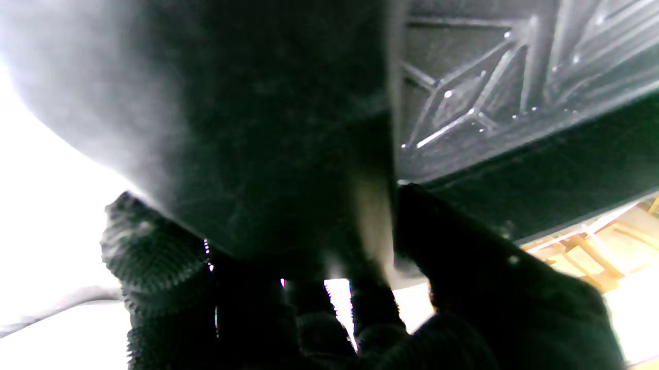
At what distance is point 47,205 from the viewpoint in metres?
0.106

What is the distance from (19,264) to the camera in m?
0.128

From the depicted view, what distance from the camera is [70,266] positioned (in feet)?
0.464

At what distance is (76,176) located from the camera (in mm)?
100

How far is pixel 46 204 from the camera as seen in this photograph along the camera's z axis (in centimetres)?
10.6

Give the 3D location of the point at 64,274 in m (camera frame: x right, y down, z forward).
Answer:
(-0.135, 0.046, 0.146)

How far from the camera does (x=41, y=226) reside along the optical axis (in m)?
0.114

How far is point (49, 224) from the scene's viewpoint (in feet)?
0.375

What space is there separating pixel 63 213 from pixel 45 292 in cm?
8.0

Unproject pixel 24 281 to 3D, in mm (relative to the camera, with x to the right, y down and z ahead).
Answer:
(-151, 47, 139)

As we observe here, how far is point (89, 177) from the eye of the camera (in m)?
0.102

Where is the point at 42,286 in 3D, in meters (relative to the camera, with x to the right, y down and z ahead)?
(-0.151, 0.053, 0.149)

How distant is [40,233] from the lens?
116 mm
